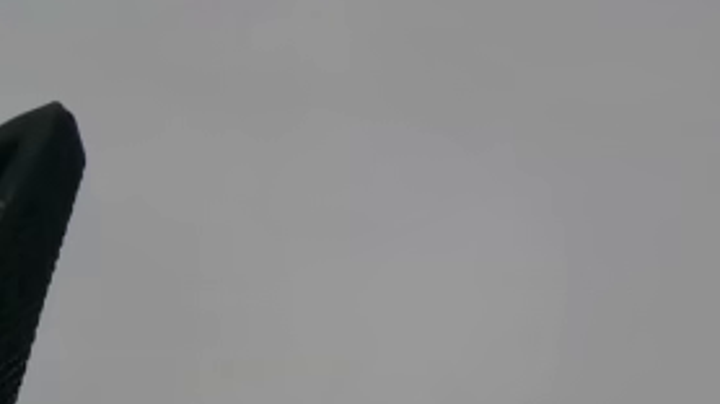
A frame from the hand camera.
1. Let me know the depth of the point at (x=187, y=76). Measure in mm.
343 mm
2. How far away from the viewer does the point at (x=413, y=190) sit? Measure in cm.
31.3 cm
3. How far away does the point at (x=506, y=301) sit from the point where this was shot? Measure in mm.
283 mm
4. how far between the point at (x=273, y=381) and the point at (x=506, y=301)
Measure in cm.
8.3 cm
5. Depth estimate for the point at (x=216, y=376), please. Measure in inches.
9.9 in
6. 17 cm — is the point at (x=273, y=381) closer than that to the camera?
nope
